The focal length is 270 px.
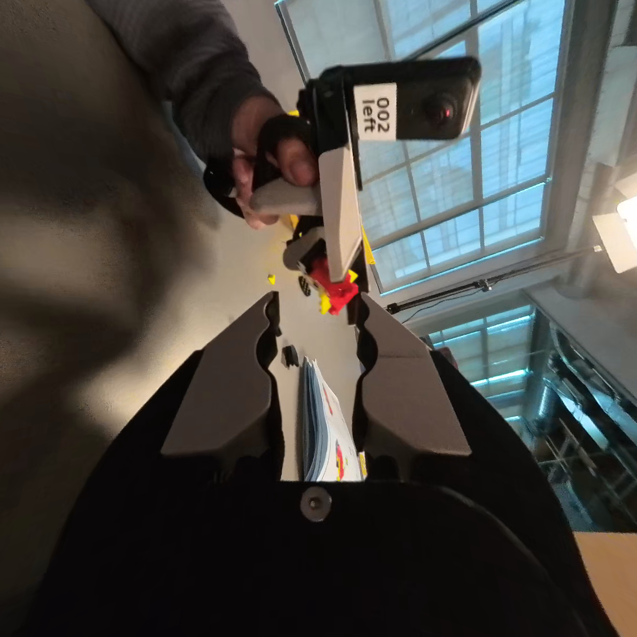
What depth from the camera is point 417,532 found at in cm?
4.6

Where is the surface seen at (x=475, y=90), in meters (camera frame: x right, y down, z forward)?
(0.099, -0.145, 0.169)

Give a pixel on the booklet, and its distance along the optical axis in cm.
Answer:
[324, 424], 23.9 cm

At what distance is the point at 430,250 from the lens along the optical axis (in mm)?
3418

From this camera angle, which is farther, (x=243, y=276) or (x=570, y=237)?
(x=570, y=237)

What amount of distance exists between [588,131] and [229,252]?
3767 mm

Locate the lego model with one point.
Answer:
[332, 288]

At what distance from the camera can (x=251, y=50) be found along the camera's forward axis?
2.060 metres

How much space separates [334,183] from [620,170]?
3.199 meters

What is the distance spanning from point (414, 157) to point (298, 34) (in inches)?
56.30

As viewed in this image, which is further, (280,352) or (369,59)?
(369,59)

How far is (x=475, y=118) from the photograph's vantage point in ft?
8.242

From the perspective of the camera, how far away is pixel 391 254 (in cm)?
342.2

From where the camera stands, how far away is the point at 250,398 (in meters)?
0.076

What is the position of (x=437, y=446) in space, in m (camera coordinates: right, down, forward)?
(0.028, 0.031, 0.064)

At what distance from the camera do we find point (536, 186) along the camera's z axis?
294.0 cm

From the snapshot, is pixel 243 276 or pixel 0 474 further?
pixel 243 276

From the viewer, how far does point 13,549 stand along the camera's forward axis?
70 mm

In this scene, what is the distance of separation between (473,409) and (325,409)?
7.64 inches
